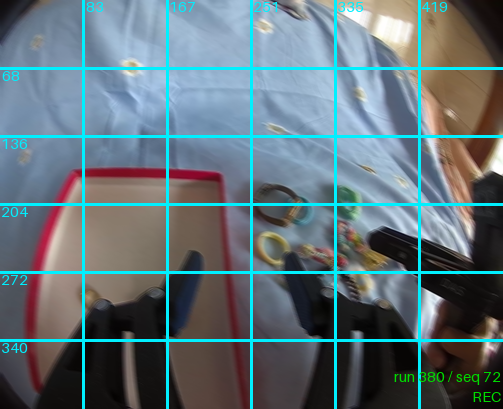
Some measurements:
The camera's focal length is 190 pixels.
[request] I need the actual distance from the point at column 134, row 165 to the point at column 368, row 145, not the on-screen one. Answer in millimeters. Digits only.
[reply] 536
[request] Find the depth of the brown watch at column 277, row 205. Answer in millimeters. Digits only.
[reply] 253
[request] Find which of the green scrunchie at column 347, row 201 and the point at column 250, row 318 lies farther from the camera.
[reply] green scrunchie at column 347, row 201
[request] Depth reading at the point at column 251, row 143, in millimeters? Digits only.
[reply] 313
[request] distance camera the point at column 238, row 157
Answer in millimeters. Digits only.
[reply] 282
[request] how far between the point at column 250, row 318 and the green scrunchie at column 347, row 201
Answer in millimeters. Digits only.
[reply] 216
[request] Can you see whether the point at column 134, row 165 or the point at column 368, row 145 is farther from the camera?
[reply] point at column 368, row 145
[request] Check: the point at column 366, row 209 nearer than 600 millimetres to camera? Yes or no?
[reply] yes
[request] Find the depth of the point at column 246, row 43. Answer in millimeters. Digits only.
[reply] 331
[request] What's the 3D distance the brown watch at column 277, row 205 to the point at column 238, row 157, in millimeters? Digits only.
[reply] 93
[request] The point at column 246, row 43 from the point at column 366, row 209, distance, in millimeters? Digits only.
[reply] 432
